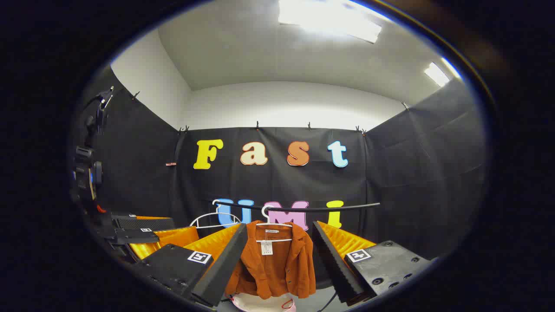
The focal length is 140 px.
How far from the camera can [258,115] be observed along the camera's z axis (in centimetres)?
171.8

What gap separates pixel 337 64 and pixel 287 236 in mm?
2590

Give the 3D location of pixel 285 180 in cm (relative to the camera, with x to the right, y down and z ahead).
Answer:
(5.6, 18.2, 106.9)

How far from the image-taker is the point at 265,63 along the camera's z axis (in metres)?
1.62

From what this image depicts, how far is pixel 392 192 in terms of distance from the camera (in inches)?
31.42

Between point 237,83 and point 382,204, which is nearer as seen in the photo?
point 382,204

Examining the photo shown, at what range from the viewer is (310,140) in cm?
121.6

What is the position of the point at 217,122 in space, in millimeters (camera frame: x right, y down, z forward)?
(-813, -559, 1643)

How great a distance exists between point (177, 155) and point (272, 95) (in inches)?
63.78

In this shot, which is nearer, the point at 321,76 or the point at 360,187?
the point at 360,187

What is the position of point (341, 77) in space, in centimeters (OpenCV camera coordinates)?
(113.5, -168.3, 189.3)

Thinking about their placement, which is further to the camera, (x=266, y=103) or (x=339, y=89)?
(x=339, y=89)

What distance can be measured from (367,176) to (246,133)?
1207mm

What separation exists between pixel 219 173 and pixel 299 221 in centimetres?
75.9

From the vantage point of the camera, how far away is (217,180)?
3.351ft

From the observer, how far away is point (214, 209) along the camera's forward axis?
0.94 metres

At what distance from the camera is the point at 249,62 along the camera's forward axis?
157.0 cm

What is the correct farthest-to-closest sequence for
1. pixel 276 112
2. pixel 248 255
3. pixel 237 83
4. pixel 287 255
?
pixel 237 83
pixel 276 112
pixel 287 255
pixel 248 255

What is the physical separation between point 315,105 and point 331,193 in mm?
1463

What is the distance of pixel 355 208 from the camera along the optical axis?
35.3cm

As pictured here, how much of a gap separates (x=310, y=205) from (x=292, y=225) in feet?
1.66

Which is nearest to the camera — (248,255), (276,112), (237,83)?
(248,255)

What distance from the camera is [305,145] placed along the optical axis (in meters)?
1.19
